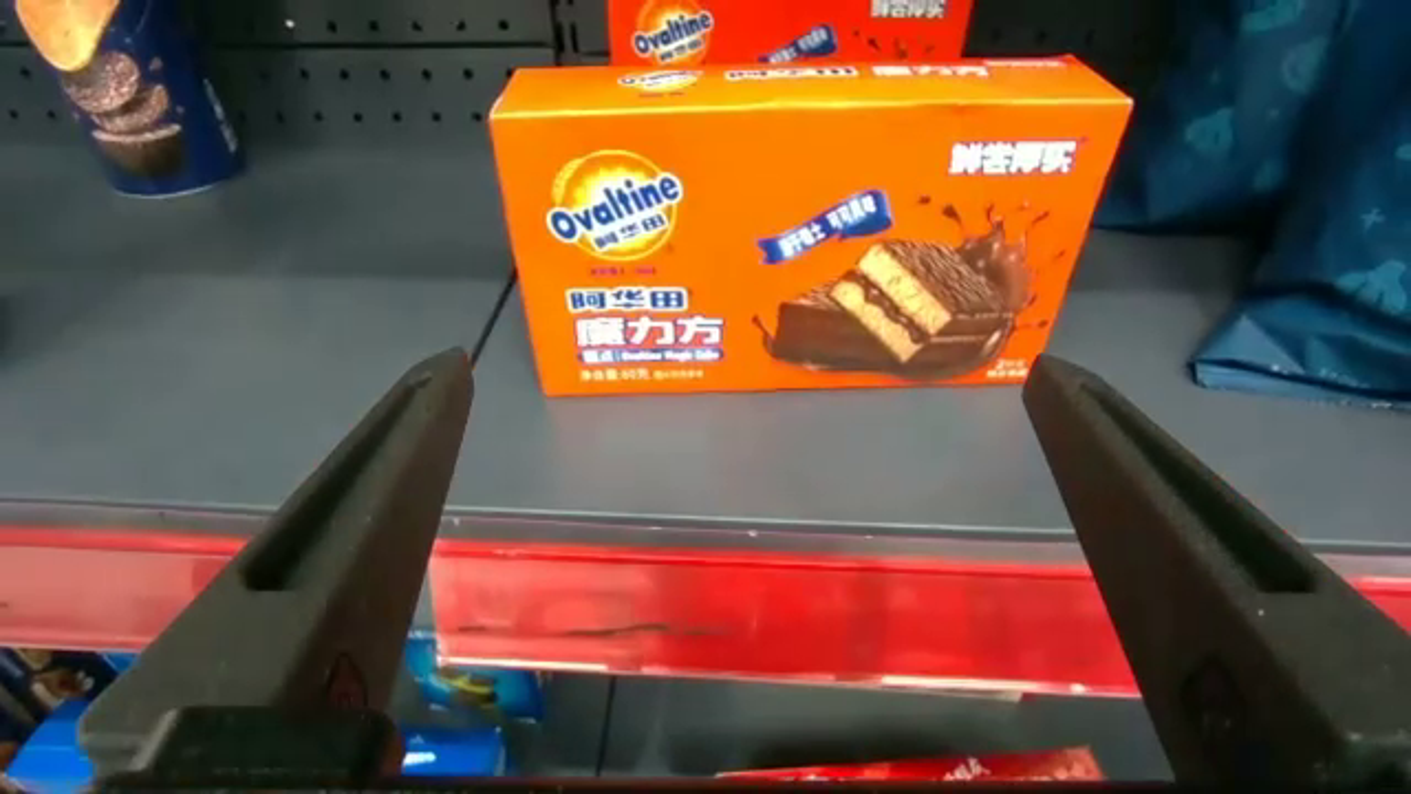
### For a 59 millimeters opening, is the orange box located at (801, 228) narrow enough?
no

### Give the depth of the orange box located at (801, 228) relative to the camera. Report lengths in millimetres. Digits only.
247

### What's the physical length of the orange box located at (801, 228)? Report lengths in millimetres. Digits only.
198

